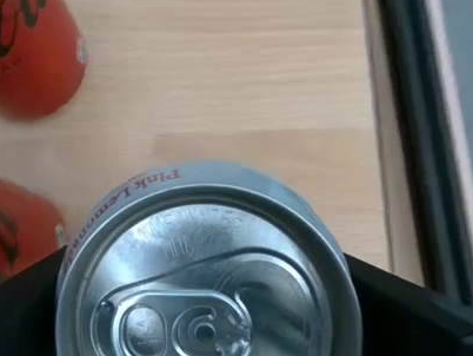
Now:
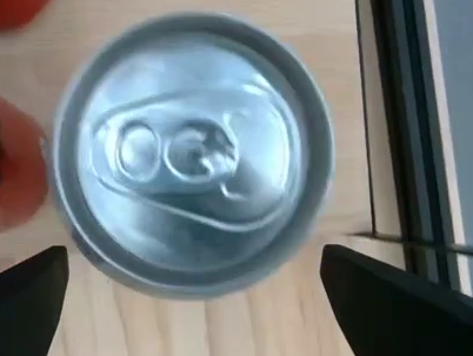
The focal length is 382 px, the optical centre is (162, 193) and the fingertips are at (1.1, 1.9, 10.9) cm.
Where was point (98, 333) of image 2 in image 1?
out of view
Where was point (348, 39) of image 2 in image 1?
[367, 137]
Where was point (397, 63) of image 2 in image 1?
[419, 149]
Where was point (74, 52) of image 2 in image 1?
[95, 138]
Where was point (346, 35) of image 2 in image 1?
[364, 133]
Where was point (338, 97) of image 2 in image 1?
[356, 188]
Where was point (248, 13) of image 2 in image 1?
[261, 107]
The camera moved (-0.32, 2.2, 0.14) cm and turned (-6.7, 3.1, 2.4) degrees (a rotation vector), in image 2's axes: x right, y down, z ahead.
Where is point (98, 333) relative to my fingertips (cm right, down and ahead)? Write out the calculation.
Match in image 1: out of view, so can't triangulate
Depth by eye ≈ 23.9 cm
Right of the camera = (x - centre x) * depth / focal length = (98 - 162) * 23.9 / 382 = -4.0 cm
Down from the camera = (y - centre y) * depth / focal length = (333 - 193) * 23.9 / 382 = 8.8 cm
From the fingertips = (right, down, depth) - fingertips = (-4.0, 8.8, 23.9) - (1.1, 1.9, 10.9) = (-5.1, 6.9, 13.0) cm
Between the fingers? no
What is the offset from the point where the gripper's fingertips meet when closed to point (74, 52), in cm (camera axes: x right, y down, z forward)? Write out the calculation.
Match in image 1: (95, 138)
Lens distortion: small
Corrected for the turn = (95, 138) rotated by (6.7, -3.1, -2.4) degrees = (68, 94)
Shift in y = 94 - 52 = 42 px
Pixels from centre = 94 - 193 = -99 px
Depth = (focal length * move down - pixels from centre * move ahead) / shift = (382 * 2.2 - (-99) * 0.14) / 42 = (840.4 - (-13.86)) / 42 = 854.26 / 42 = 20.3 cm
Right of the camera = (x - centre x) * depth / focal length = (74 - 162) * 20.3 / 382 = -4.7 cm
Down from the camera = (y - centre y) * depth / focal length = (52 - 193) * 20.3 / 382 = -7.5 cm
From the fingertips = (right, down, depth) - fingertips = (-4.7, -7.5, 20.3) - (1.1, 1.9, 10.9) = (-5.8, -9.4, 9.4) cm
Between the fingers? no
